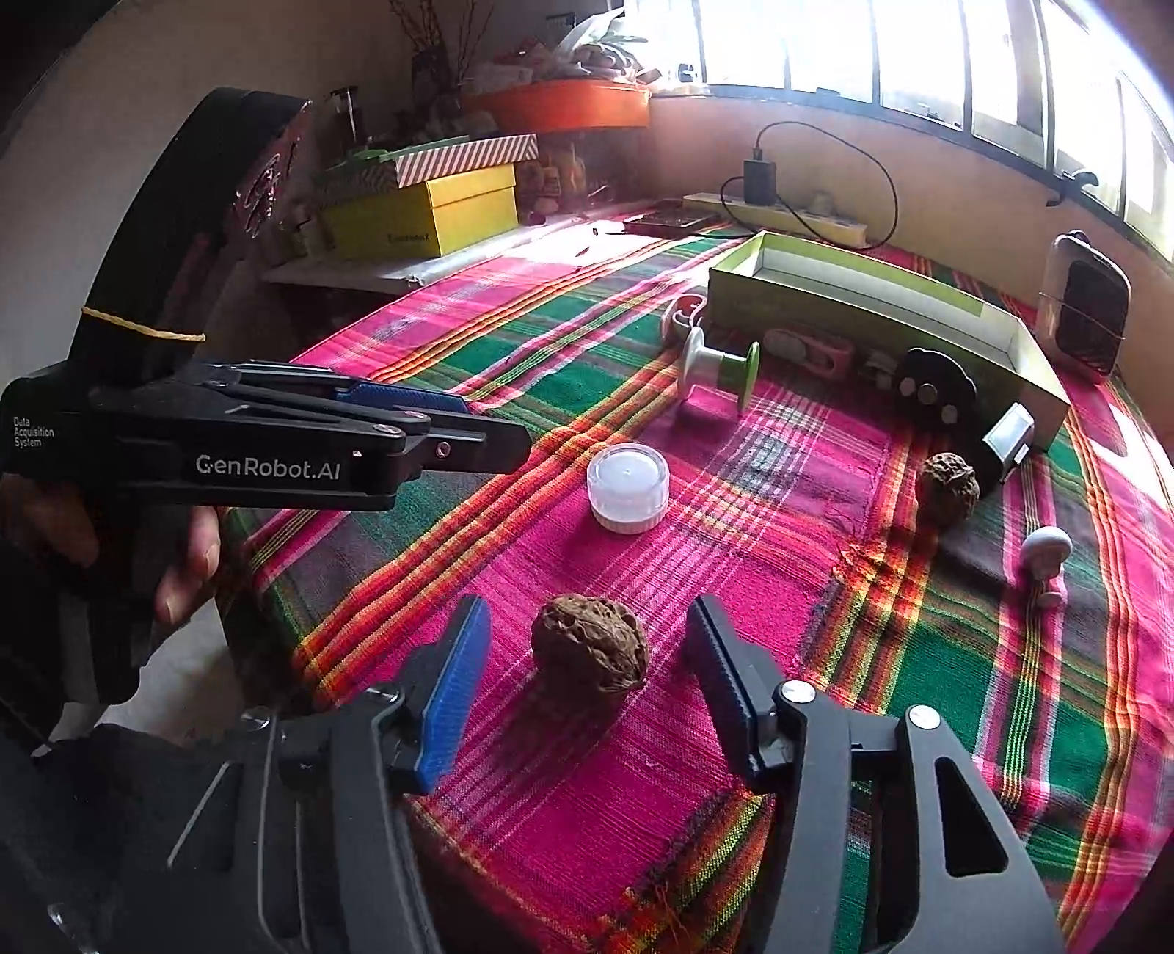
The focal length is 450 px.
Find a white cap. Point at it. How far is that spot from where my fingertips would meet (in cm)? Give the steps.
Where the fingertips would meet: at (587, 616), depth ~ 12.9 cm
White cap: at (625, 475), depth ~ 14.7 cm
Forward = object depth - fingertip depth = 14.7 - 12.9 = 1.8 cm
Right of the fingertips ~ 1.2 cm
Down from the fingertips ~ -4.2 cm
Distance = sqrt(forward**2 + right**2 + down**2) = sqrt(1.8**2 + 1.2**2 + (-4.2)**2) = 4.7 cm
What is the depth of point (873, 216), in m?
0.461
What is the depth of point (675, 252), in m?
0.383
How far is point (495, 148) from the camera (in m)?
0.427
